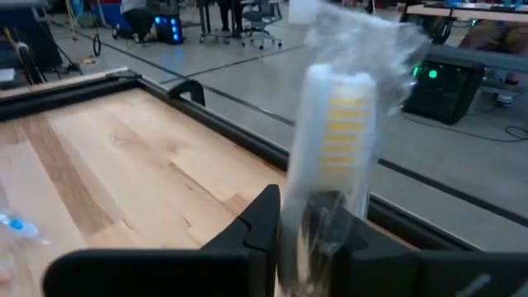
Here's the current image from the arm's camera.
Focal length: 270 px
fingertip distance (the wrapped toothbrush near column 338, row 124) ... 4.8 cm
